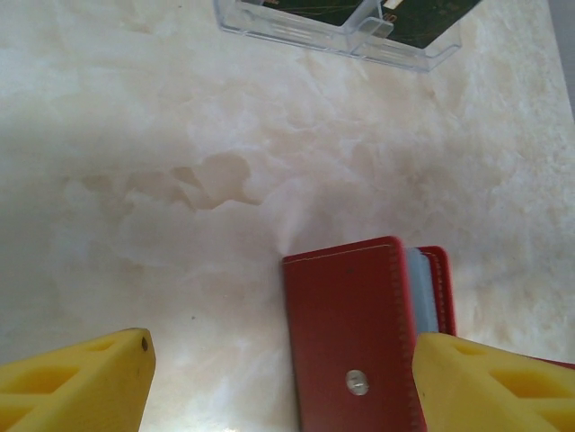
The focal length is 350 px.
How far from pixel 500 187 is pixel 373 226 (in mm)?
196

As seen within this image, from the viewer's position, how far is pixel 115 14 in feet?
0.507

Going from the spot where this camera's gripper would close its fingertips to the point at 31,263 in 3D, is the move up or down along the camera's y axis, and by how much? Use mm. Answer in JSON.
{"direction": "up", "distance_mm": 19}

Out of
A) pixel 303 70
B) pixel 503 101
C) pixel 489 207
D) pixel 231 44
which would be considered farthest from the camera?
pixel 503 101

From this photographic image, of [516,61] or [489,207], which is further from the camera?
[516,61]

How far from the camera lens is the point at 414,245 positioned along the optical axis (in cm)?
24.9

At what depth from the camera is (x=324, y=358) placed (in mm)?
153

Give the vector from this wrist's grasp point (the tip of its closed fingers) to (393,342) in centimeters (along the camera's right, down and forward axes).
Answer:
(3.9, 0.9, 3.1)

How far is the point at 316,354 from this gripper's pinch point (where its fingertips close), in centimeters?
7.0

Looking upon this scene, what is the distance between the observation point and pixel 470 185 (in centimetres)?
30.8

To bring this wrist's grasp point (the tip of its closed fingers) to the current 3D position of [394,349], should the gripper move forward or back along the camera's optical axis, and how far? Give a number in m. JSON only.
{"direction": "forward", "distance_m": 0.030}

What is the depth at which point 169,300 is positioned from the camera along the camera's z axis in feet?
0.485

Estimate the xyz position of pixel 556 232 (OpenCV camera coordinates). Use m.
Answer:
(0.319, 0.016, 0.405)

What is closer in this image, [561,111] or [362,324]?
[362,324]

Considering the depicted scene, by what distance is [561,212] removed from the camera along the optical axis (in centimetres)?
42.6

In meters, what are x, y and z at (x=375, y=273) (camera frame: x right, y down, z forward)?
(0.034, 0.020, 0.128)

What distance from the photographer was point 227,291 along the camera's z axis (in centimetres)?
16.3

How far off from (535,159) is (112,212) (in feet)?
1.492

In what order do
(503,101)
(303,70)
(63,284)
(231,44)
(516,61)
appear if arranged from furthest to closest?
(516,61) → (503,101) → (303,70) → (231,44) → (63,284)

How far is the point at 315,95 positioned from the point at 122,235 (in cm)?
14.0

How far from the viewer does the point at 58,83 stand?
13.7 centimetres

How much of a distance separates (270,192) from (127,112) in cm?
7.7

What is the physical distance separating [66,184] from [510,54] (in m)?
0.491

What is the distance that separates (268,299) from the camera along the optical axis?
0.175 meters

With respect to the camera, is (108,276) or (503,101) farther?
(503,101)

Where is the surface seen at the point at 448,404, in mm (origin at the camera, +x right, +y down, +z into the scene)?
(37, 41, 77)

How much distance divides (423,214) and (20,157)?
242mm
